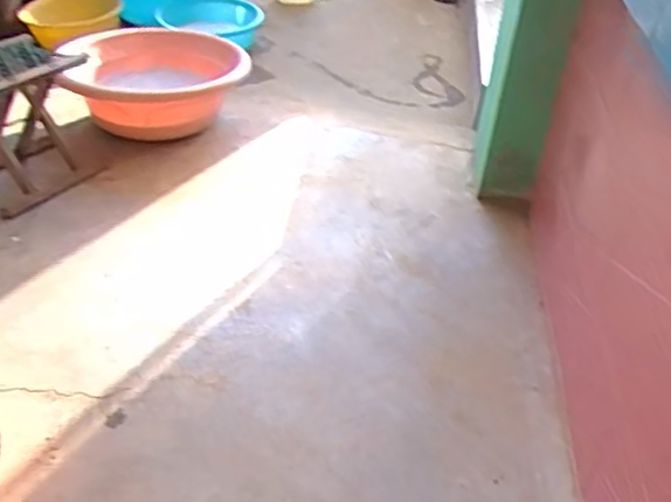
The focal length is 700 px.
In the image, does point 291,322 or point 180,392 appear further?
point 291,322

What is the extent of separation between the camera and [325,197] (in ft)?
5.233

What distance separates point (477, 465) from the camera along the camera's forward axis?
107.5 centimetres

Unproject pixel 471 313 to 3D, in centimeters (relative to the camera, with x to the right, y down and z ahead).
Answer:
(26.1, 12.0, 135.0)

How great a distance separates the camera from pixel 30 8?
2207 millimetres

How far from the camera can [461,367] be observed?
4.021ft

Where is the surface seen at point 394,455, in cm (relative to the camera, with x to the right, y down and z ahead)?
(8.9, 31.1, 106.8)

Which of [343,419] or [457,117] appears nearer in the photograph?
[343,419]

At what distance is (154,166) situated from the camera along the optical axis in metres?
1.615

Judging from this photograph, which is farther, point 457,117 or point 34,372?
point 457,117

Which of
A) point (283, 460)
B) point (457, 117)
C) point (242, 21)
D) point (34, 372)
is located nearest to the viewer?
point (283, 460)

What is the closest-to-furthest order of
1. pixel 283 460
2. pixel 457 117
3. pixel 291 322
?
pixel 283 460, pixel 291 322, pixel 457 117

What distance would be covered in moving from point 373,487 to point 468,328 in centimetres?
40.3

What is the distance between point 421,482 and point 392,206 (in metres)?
0.725

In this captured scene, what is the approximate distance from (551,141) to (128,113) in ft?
3.124

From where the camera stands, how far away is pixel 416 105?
90.64 inches

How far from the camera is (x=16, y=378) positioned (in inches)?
44.05

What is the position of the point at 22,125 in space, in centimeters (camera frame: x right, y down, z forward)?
(-70.3, -28.2, 158.4)

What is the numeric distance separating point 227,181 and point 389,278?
0.479 m

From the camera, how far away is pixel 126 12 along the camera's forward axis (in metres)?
2.558

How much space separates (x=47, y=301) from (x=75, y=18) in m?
1.314

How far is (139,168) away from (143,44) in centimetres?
42.3

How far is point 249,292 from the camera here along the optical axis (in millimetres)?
1330
